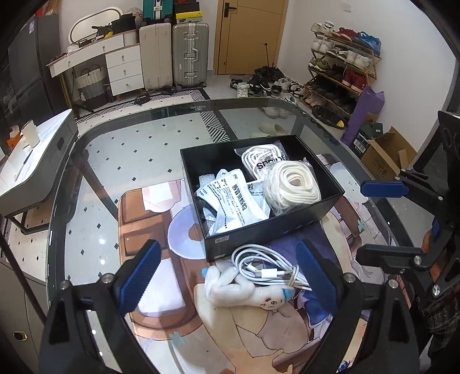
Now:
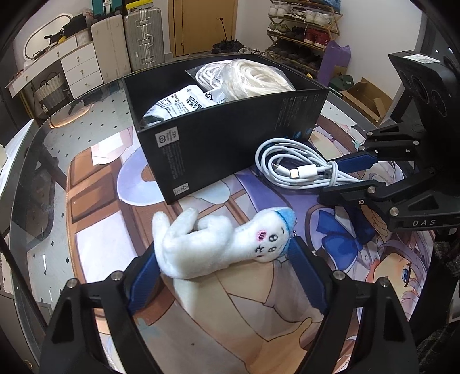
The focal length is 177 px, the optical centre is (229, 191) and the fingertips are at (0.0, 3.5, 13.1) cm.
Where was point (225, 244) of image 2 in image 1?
[248, 296]
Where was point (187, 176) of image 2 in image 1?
[226, 251]
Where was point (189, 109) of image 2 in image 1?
[235, 199]
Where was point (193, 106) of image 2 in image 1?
[237, 196]
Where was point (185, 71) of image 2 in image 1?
[234, 149]
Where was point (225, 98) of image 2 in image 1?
[263, 194]
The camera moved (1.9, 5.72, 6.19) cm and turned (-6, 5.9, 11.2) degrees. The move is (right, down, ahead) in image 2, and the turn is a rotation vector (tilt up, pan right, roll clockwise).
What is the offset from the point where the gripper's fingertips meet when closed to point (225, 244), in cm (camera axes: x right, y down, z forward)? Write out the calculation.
Same point in image 1: (248, 296)
Lens distortion: too large to triangulate
Estimated depth: about 9.4 cm
Right of the camera = (x - centre x) * depth / focal length = (225 - 229) * 9.4 / 177 = -0.2 cm
Down from the camera = (y - centre y) * depth / focal length = (244 - 191) * 9.4 / 177 = 2.8 cm
Offset = (right, down, depth) - fingertips = (-0.2, 2.8, 9.4) - (0.0, 3.5, 13.1) = (-0.2, -0.7, -3.7) cm
Would the fingertips close on that exact spot? maybe
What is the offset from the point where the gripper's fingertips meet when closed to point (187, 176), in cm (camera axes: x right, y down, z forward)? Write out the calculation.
Same point in image 1: (226, 251)
Lens distortion: too large to triangulate
Estimated depth: about 12.5 cm
Right of the camera = (x - centre x) * depth / focal length = (187 - 229) * 12.5 / 177 = -3.0 cm
Down from the camera = (y - centre y) * depth / focal length = (176 - 191) * 12.5 / 177 = -1.1 cm
Offset = (right, down, depth) - fingertips = (-3.0, -1.1, 12.5) - (0.0, 3.5, 13.1) = (-3.0, -4.6, -0.6) cm
Would the fingertips close on that exact spot? no
